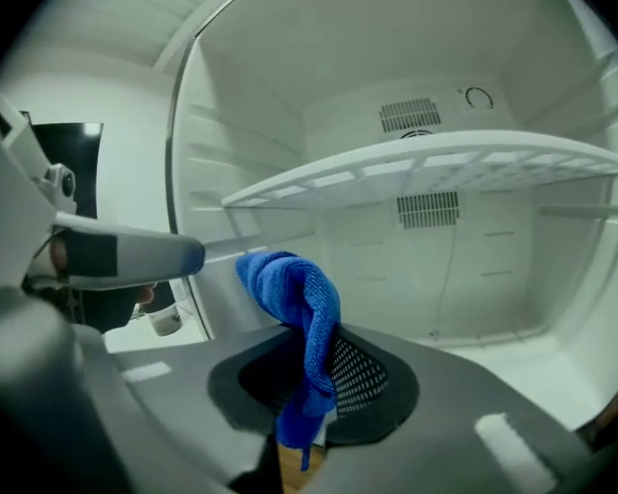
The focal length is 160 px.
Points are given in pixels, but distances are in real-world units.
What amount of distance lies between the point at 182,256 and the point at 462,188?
0.31 m

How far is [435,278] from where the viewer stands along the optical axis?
20.2 cm

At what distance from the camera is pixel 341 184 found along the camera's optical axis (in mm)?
110

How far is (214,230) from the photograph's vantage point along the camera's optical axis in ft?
0.39

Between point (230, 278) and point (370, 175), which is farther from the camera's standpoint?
point (230, 278)

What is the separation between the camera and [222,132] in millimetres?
119

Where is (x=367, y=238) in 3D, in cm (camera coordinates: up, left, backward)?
(1.3, -9.2, -24.4)

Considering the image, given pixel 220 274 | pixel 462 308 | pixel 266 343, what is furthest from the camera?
pixel 462 308

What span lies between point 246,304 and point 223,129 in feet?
0.54

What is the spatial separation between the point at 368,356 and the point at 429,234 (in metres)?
0.21

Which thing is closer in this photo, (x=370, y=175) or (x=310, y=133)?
(x=370, y=175)

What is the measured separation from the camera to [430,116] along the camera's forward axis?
0.16 meters

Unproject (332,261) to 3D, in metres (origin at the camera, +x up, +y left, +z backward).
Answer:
(-0.026, -0.041, -0.278)

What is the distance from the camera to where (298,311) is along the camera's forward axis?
0.305ft

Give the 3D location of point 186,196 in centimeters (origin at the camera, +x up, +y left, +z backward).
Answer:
(3.7, 9.0, -9.9)

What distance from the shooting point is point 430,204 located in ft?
0.63

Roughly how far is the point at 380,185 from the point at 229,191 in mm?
130

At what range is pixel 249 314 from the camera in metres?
0.14

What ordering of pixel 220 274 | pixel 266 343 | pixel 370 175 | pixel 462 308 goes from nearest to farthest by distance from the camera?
pixel 266 343
pixel 370 175
pixel 220 274
pixel 462 308

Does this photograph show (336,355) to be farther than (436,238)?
No

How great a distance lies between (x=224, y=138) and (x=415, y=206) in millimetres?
249

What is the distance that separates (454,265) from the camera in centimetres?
18.5

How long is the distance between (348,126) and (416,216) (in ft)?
0.58
